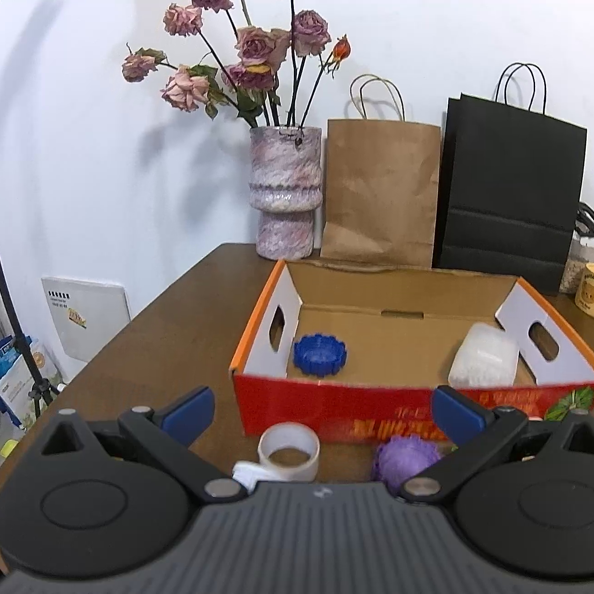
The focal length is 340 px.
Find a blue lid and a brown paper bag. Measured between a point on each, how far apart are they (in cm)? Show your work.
Blue lid: at (320, 355), depth ≈ 34.3 cm
Brown paper bag: at (381, 193), depth ≈ 58.5 cm
Gap across the image ≈ 27.3 cm
Depth gap = 58.5 - 34.3 = 24.2 cm
Total distance = sqrt(gap across the image^2 + depth gap^2) = sqrt(27.3^2 + 24.2^2) = 36.5 cm
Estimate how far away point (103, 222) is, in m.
0.77
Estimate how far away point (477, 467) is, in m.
0.07
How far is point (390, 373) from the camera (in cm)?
35.5
